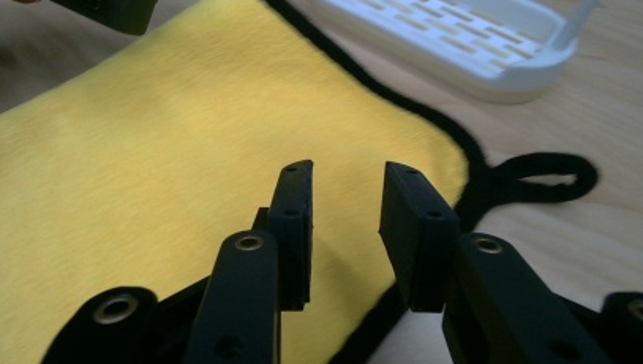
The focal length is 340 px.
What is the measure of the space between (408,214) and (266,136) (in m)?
0.104

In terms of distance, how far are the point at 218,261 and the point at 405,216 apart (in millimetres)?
44

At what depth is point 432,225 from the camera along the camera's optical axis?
2.86 inches

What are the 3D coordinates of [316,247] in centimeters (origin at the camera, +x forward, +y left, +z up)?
(12.2, 0.2, -2.3)

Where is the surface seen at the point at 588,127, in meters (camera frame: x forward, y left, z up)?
(0.179, -0.140, 0.029)

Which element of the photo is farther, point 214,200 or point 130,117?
point 130,117

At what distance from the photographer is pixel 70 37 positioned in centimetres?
21.7

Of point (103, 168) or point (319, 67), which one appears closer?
point (103, 168)

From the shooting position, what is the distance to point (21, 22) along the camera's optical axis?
224 mm

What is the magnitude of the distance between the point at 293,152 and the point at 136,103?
86mm

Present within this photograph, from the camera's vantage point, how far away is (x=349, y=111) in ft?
0.584

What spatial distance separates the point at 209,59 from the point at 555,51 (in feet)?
0.588

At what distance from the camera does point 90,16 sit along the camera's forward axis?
147 mm

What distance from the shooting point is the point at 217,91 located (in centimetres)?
17.9

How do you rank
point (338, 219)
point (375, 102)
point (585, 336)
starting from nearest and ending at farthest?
point (585, 336)
point (338, 219)
point (375, 102)

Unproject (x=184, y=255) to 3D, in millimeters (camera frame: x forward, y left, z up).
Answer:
(119, 48, -25)

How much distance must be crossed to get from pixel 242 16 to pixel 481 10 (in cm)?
14.6

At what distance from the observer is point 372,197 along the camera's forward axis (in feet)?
0.460

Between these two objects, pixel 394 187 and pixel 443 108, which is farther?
pixel 443 108

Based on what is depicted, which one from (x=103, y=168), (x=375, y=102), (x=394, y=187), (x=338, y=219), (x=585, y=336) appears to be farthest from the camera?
(x=375, y=102)

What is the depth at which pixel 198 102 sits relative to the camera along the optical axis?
0.176m

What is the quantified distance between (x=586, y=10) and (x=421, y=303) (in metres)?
0.165

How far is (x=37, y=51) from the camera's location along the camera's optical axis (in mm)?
209
